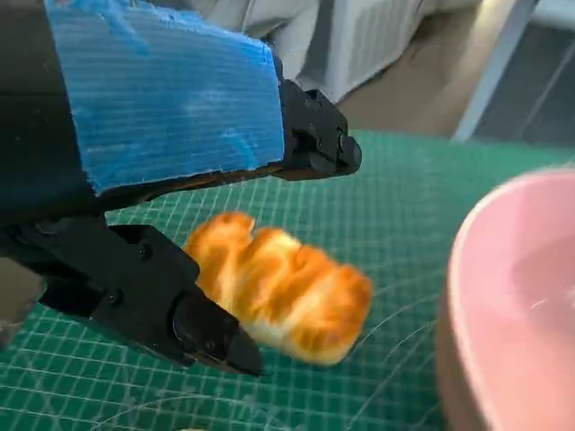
As for the golden ridged bread roll at column 283, row 288 and the spot at pixel column 413, row 213, the farther away is the spot at pixel column 413, row 213.
Relative to the camera, the spot at pixel column 212, row 372 sits at a depth of 195 mm.
Depth-wise, of the spot at pixel column 41, row 345 and the spot at pixel column 153, row 207, the nearer is the spot at pixel column 41, row 345.
The spot at pixel column 313, row 322 appears at a camera distance of 184 mm.
